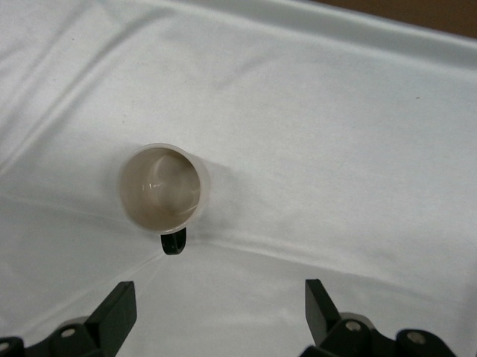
Which horizontal and vertical shift centers the end effector on the cup (cm)? Tell me briefly. -> Jog 8.6 cm to the left and 3.2 cm up.
Which horizontal and vertical shift centers the end effector on the cloth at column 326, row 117 (cm)? Tell me briefly. -> Jog 12.5 cm to the right and 11.6 cm up.
In the approach direction, what's the distance between the fingertips and the cloth (cm)? Tell me briefly. -> Approximately 22.3 cm.
From the fingertips, how far forward (along the gripper axis) is the cup (cm)? Tell me briefly. -> 22.1 cm more.
